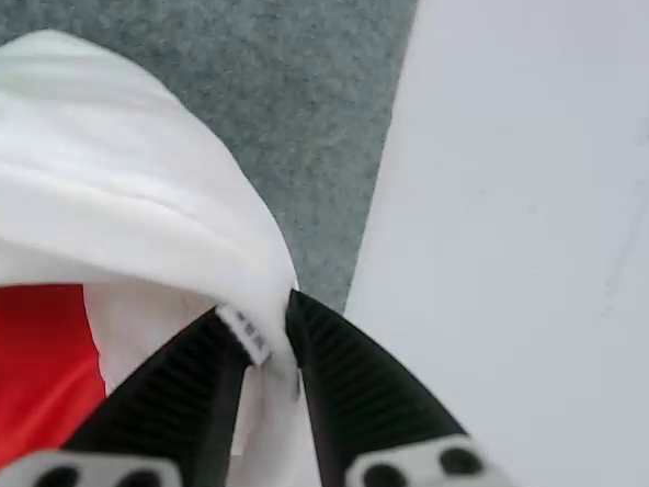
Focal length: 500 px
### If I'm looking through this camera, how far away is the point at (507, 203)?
The point at (507, 203) sits about 16.0 inches away.

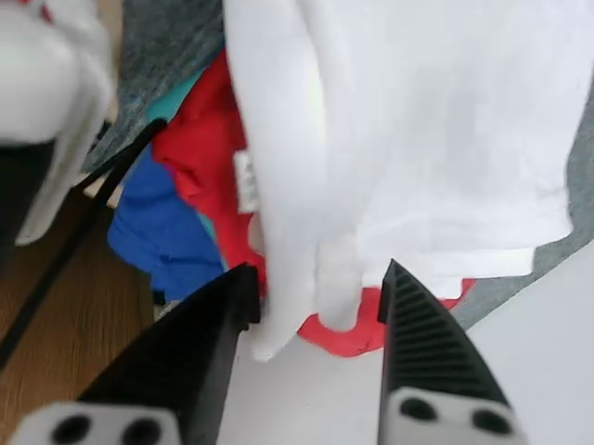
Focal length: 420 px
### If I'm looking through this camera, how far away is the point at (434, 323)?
The point at (434, 323) sits about 3.9 inches away.

